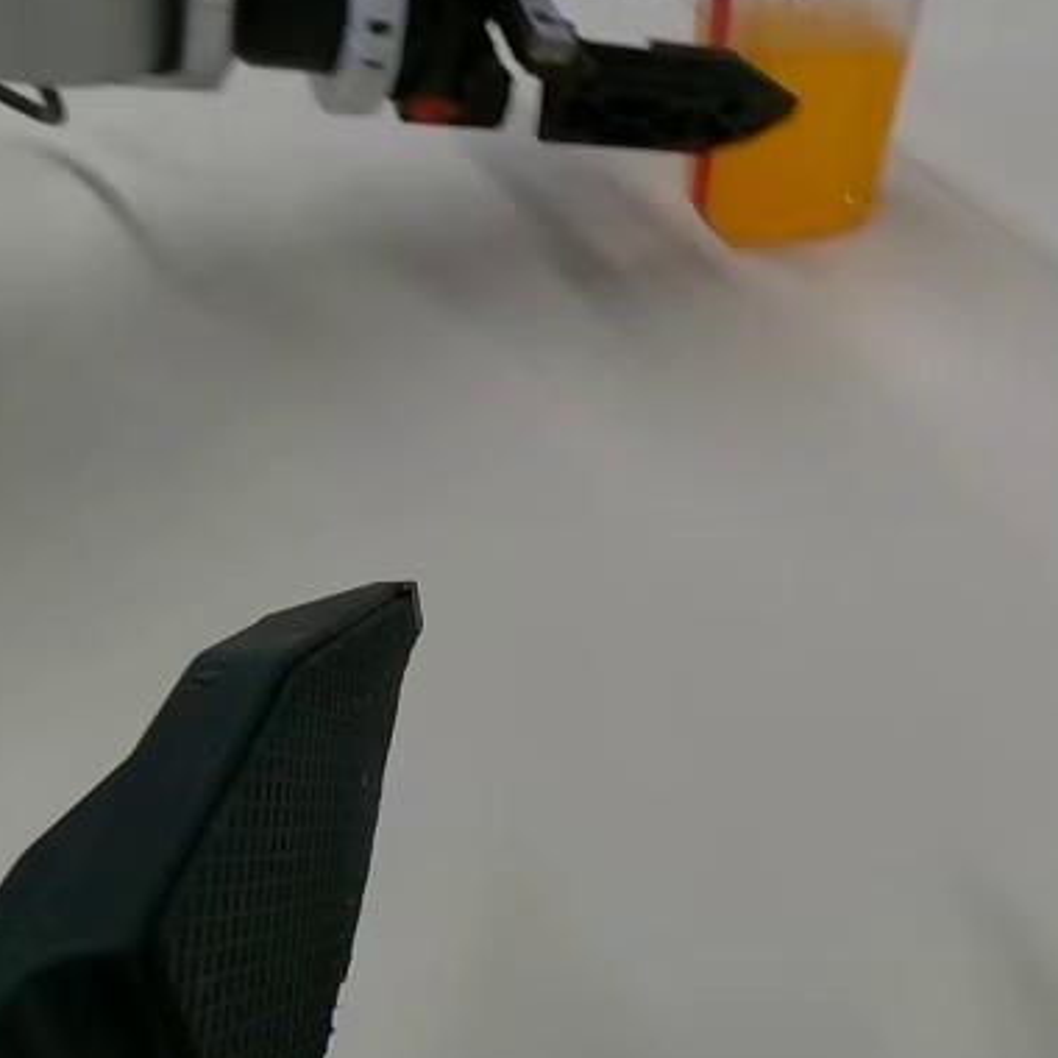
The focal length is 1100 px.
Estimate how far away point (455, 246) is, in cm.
32.8
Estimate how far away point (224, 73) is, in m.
0.275
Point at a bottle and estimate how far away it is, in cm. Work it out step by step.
Location: (811, 40)
Edges: (702, 38), (908, 51)
Size in pixels = sqrt((908 - 702)**2 + (51 - 38)**2) = 206 px
Physical size ~ 6.1 cm
Depth = focal length * physical size / size in pixels = 1100 * 6.1 / 206 = 32.6 cm
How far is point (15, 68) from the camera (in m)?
0.247
